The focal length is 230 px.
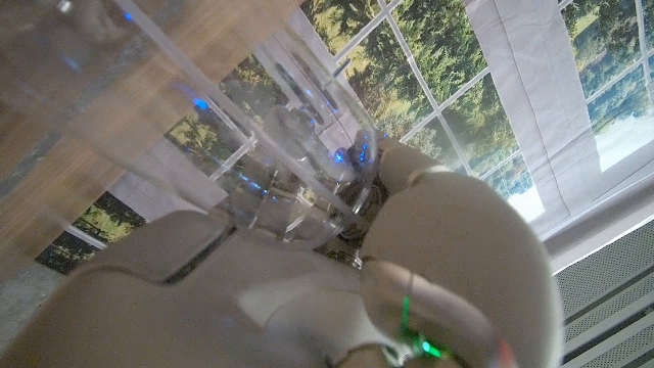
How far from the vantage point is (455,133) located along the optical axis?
484 millimetres

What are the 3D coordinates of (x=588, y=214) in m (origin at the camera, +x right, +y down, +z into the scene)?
(0.674, 0.053, 0.600)

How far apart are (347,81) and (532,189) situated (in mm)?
514

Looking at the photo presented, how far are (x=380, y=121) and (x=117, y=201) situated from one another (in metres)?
0.549

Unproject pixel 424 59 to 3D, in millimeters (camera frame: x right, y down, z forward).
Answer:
(175, -228, 427)

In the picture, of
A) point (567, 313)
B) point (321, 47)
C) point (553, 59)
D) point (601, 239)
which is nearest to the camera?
point (321, 47)

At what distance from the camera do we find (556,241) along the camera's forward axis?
61.9cm

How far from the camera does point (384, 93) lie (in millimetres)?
439

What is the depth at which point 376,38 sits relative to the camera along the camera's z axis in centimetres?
40.1

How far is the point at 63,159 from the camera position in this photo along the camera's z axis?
0.687 feet

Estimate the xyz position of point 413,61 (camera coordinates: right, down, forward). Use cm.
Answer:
(15.3, -22.4, 42.6)

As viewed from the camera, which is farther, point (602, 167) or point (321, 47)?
point (602, 167)

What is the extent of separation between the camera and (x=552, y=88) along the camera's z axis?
1.542 feet

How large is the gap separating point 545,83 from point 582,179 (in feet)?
0.884

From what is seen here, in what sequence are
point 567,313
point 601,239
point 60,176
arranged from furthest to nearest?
point 567,313, point 601,239, point 60,176

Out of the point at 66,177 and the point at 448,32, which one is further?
the point at 448,32

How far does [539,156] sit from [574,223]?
0.794 feet

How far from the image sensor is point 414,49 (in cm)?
41.5

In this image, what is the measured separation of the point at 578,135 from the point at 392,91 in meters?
0.450

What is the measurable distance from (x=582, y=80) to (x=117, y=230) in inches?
39.88

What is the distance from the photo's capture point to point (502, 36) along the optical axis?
1.390 ft

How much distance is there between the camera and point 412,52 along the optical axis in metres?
0.416
